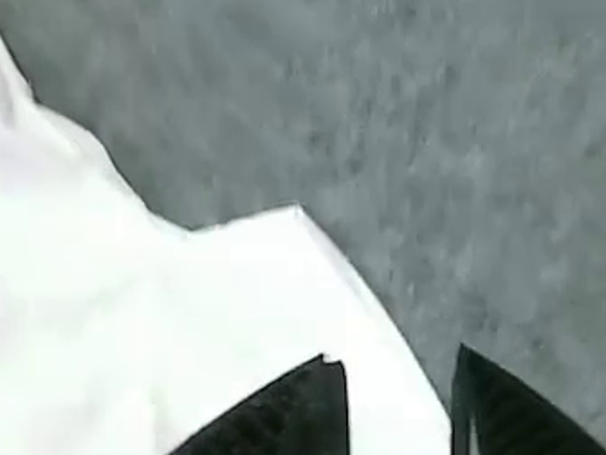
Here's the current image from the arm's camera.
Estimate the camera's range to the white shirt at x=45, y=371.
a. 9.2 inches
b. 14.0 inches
a
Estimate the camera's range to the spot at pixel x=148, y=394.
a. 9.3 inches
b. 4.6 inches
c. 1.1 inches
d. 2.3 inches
a
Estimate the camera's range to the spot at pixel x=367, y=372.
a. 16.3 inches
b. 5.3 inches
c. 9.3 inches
c
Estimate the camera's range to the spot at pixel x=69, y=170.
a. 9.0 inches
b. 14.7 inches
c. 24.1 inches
a
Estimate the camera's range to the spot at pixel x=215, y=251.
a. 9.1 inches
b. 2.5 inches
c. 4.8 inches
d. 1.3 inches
a
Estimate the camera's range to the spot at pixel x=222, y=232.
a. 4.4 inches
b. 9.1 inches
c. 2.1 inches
b
